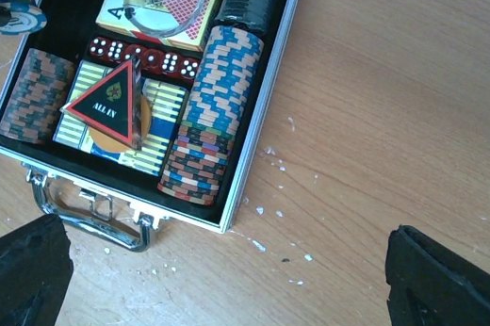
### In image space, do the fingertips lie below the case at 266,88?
yes

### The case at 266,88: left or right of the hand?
right

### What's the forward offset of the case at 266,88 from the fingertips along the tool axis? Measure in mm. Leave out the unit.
157

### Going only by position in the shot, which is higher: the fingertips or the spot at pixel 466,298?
the fingertips

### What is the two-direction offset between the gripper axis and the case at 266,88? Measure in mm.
23 right / 28 down

